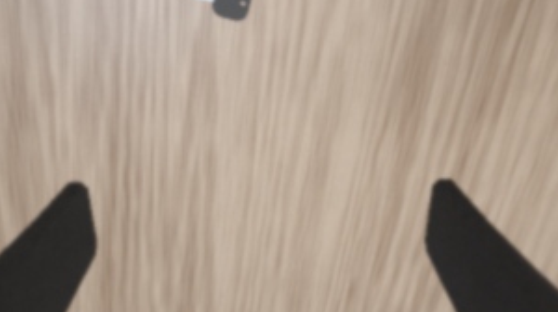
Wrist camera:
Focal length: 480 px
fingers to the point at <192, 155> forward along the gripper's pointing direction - 28.6 cm
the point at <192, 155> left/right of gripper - left
